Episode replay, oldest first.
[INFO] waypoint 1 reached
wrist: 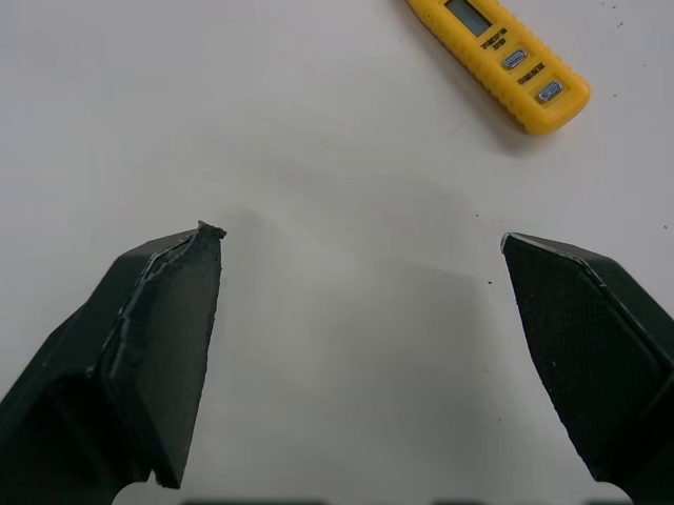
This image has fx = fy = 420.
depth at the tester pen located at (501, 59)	13 centimeters
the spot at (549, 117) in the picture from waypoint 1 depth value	12 centimeters
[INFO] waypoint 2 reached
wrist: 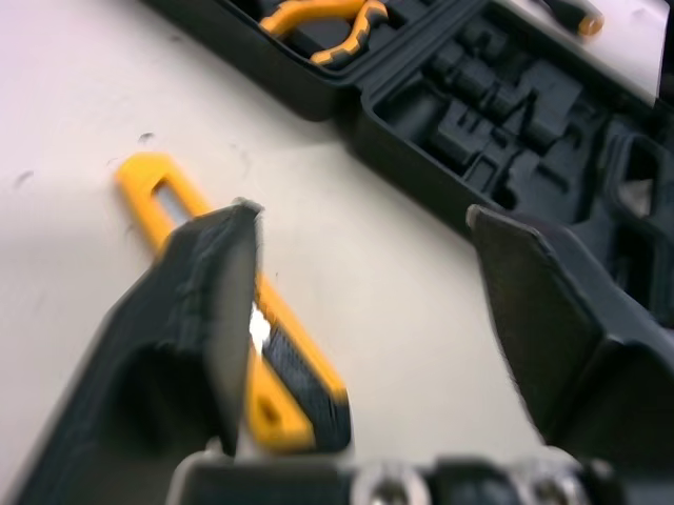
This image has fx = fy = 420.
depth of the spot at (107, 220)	16 centimeters
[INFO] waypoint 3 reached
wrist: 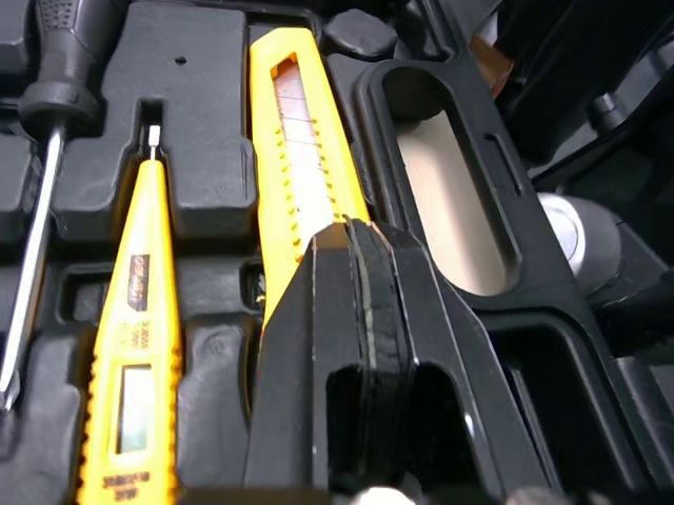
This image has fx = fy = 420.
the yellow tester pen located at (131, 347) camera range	9 centimeters
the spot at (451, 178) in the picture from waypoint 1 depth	12 centimeters
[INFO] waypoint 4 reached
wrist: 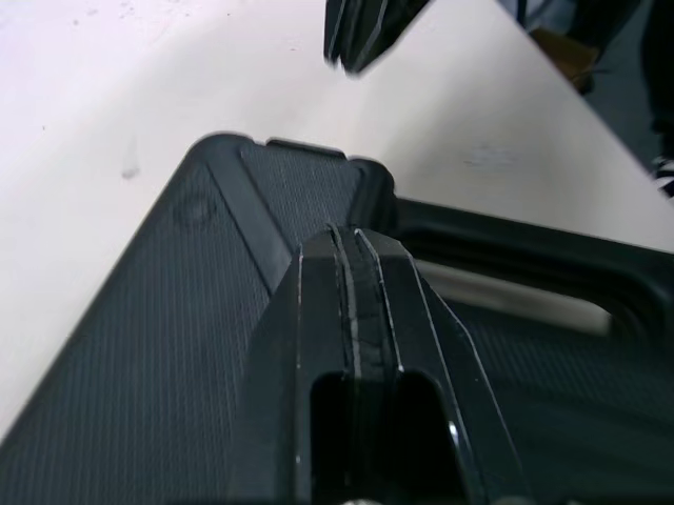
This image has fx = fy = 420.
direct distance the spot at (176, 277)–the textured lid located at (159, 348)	2 centimeters
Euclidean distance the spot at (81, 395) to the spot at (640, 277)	15 centimeters
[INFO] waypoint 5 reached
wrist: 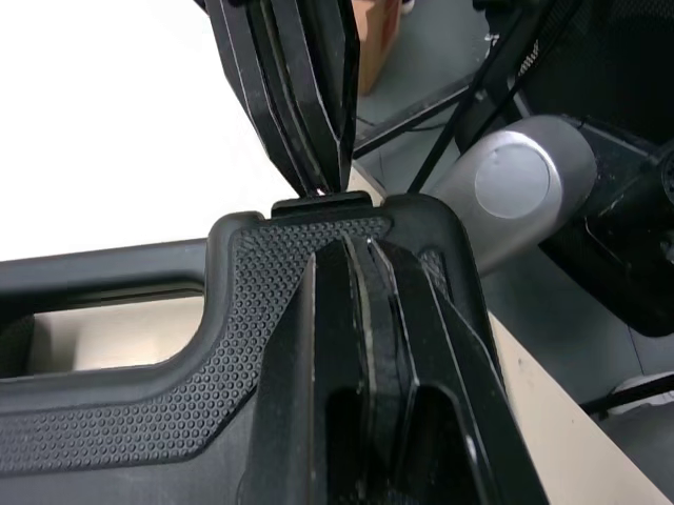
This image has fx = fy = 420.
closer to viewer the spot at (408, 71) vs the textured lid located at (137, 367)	the textured lid located at (137, 367)
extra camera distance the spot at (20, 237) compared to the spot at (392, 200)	9 centimeters
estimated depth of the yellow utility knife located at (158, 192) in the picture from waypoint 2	18 centimeters
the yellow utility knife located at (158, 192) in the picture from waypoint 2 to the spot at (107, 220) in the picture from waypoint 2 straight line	2 centimeters
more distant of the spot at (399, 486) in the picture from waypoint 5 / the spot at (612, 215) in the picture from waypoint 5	the spot at (612, 215) in the picture from waypoint 5
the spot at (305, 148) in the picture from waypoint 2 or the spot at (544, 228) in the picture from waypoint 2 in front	the spot at (544, 228) in the picture from waypoint 2
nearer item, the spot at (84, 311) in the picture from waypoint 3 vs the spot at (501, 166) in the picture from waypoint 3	the spot at (84, 311) in the picture from waypoint 3
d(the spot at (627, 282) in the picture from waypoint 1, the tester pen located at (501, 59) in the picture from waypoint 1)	9 centimeters
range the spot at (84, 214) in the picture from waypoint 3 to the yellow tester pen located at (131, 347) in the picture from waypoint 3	4 centimeters
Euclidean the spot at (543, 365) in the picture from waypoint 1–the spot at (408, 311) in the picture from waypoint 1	3 centimeters
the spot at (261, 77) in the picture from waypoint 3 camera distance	13 centimeters
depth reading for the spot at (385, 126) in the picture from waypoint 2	21 centimeters
